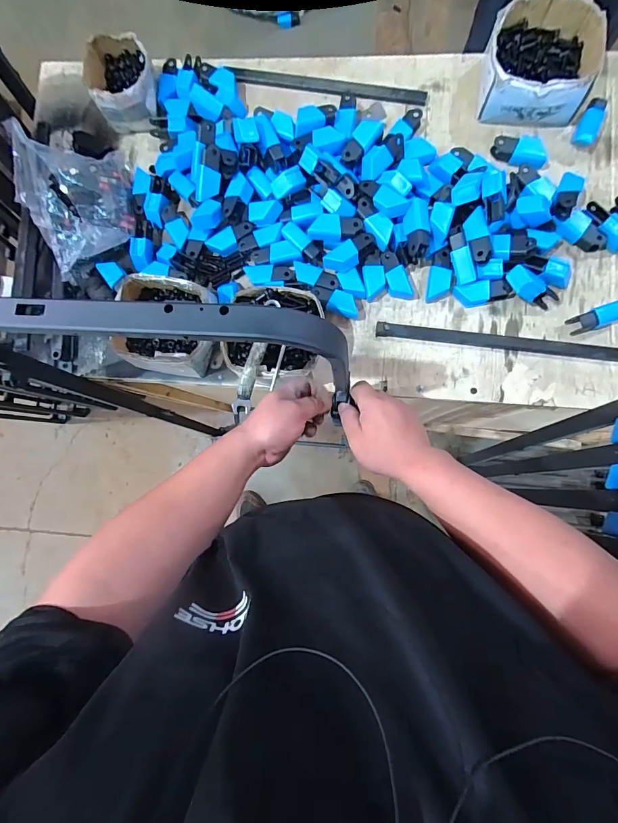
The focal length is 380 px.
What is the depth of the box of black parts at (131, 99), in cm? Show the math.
Opposite edges: (120, 34), (121, 134)
Physical size ≈ 17.7 cm
Size in pixels = √((121 − 120)² + (134 − 34)²) = 100 px
Depth = focal length × physical size ÷ size in pixels = 380 × 17.7 ÷ 100 = 67.3 cm
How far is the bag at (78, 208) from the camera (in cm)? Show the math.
Opposite edges: (13, 118), (67, 279)
Physical size ≈ 28.5 cm
Size in pixels = √((67 − 13)² + (279 − 118)²) = 170 px
Depth = focal length × physical size ÷ size in pixels = 380 × 28.5 ÷ 170 = 63.7 cm
